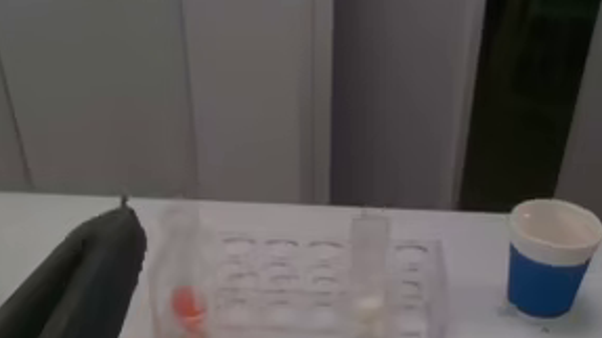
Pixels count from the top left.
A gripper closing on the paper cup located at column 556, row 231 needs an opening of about 0.064 m.
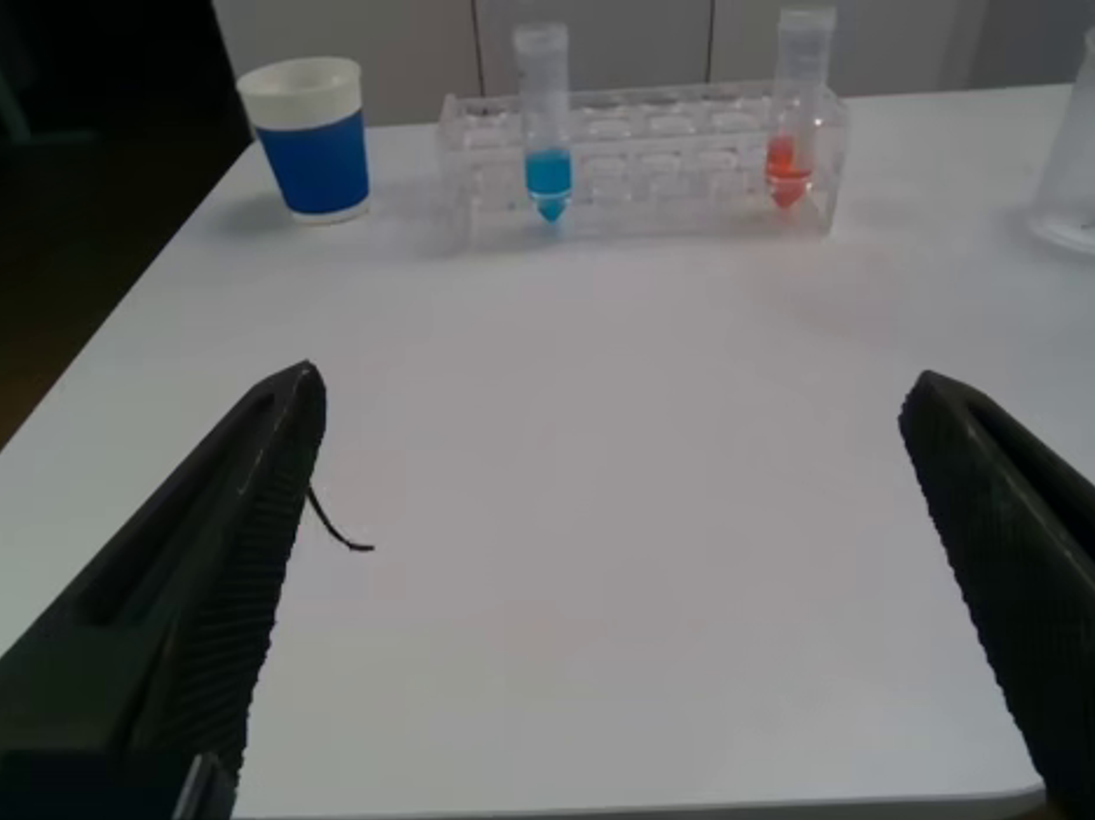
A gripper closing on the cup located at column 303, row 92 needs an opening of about 0.064 m.
